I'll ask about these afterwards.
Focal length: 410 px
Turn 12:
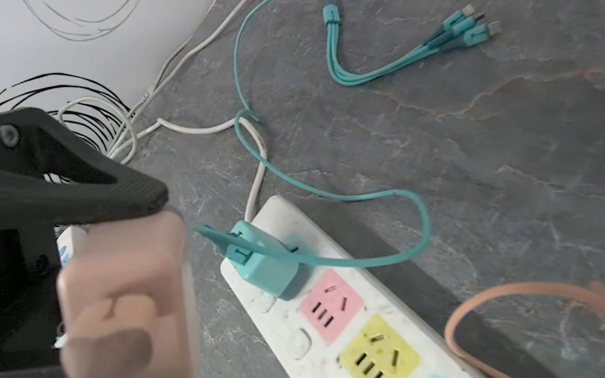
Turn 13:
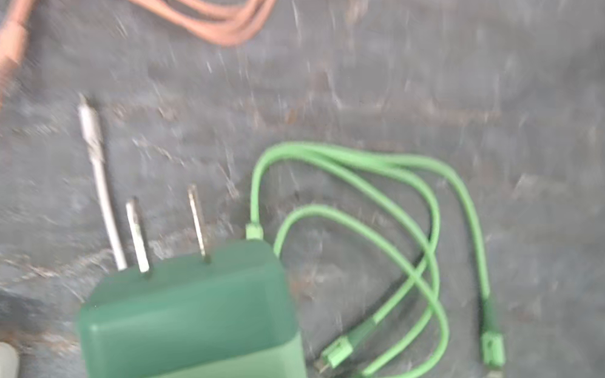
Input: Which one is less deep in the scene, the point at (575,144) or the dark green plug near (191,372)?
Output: That would be the dark green plug near (191,372).
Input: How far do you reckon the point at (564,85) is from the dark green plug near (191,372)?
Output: They're about 12.4in apart.
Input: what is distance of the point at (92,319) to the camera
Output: Looks like 2.6in.
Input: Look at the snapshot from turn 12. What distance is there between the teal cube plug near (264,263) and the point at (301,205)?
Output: Around 4.3in.
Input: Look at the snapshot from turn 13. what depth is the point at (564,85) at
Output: The point at (564,85) sits about 12.2in away.
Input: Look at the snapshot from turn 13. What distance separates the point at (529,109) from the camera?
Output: Around 11.6in.
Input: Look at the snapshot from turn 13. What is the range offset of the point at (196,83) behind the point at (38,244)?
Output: Close to 1.9in.
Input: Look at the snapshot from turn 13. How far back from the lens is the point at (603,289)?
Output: Around 11.1in.
